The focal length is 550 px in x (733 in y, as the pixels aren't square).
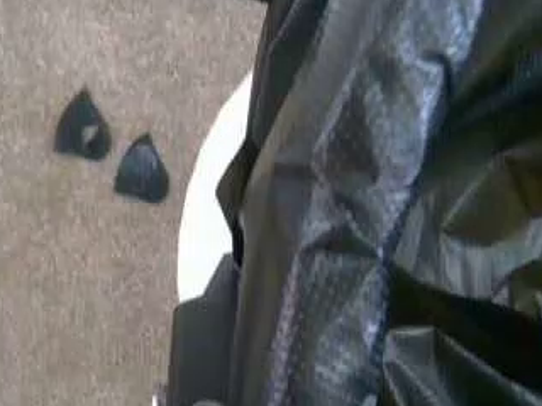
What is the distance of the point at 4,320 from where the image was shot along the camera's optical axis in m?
0.379

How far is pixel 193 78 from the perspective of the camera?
0.515 metres

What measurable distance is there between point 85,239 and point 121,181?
5.0 centimetres

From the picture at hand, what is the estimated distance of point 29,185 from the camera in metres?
0.416

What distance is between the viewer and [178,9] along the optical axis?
0.526m

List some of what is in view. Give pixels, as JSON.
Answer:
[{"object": "trash bin", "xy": [207, 208]}, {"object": "bag", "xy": [459, 166]}]

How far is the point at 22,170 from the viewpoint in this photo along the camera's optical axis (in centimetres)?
41.7

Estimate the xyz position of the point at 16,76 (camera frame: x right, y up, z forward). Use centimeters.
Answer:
(-20.7, 7.7, 43.4)

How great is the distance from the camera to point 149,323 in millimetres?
431

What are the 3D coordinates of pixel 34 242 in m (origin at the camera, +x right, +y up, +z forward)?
(-0.182, -0.022, 0.406)

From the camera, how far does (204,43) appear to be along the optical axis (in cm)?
53.0

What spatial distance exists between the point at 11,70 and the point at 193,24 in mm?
174

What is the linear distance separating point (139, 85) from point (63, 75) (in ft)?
0.217

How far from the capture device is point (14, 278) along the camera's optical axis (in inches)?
15.39
